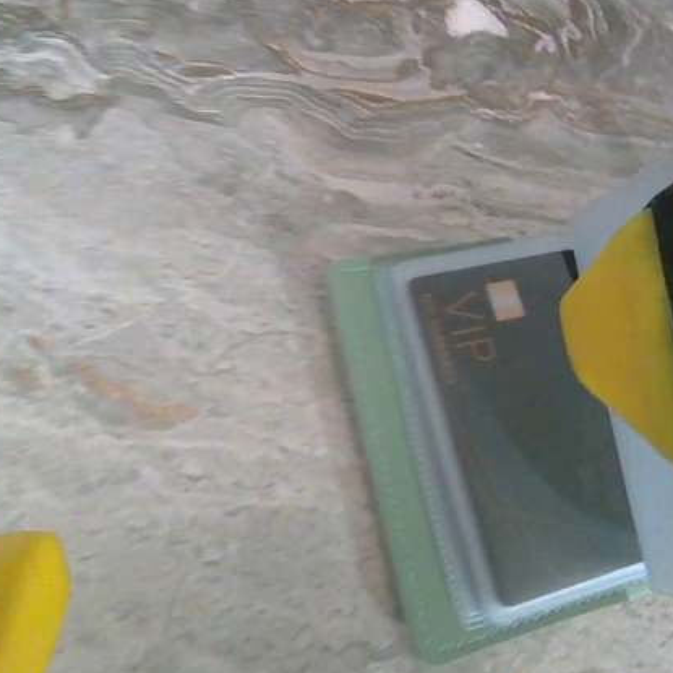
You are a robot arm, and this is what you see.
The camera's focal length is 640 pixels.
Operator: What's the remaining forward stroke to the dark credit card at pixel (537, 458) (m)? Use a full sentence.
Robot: The approach-axis offset between the TCP and the dark credit card at pixel (537, 458) is 0.065 m.
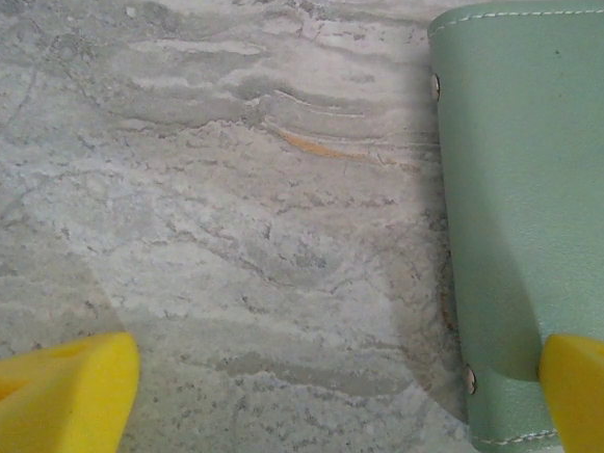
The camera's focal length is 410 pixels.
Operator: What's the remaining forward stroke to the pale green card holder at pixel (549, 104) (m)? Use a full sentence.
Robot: The approach-axis offset between the TCP and the pale green card holder at pixel (549, 104) is 0.031 m.
